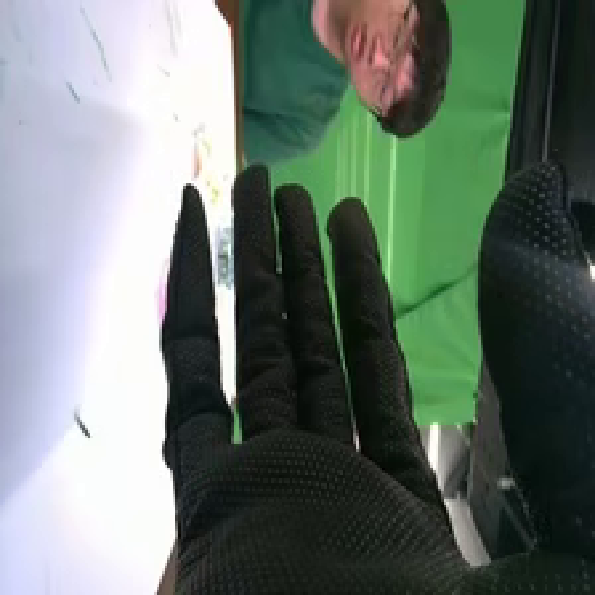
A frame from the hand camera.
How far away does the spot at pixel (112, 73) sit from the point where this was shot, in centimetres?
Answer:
Roughly 18.3 centimetres
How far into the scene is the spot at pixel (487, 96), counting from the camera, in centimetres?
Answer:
Roughly 131.0 centimetres
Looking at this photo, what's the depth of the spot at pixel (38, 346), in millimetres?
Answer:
Roughly 136 millimetres
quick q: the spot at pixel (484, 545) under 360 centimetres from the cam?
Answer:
Yes
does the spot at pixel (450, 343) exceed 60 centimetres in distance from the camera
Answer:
Yes
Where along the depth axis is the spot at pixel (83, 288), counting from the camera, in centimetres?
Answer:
Roughly 16.3 centimetres
